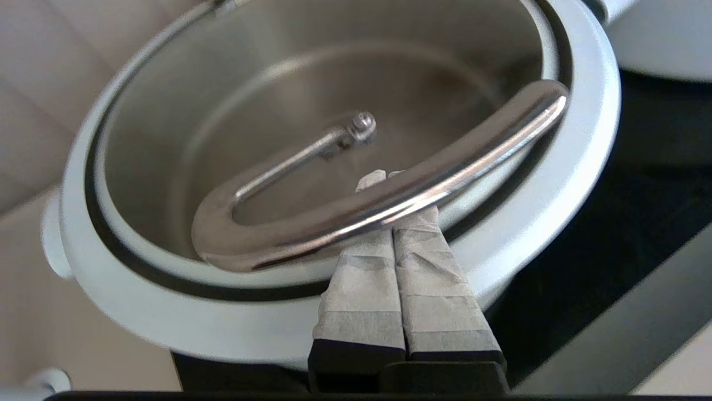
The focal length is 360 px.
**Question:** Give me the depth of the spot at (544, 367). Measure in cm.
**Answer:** 24 centimeters

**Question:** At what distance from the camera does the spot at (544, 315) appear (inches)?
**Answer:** 10 inches

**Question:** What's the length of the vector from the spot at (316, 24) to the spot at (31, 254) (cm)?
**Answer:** 38 centimeters

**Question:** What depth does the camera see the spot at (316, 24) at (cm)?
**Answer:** 34 centimeters

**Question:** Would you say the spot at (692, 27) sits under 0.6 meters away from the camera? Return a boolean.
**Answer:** true

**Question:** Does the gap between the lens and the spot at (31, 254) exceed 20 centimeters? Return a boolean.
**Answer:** true

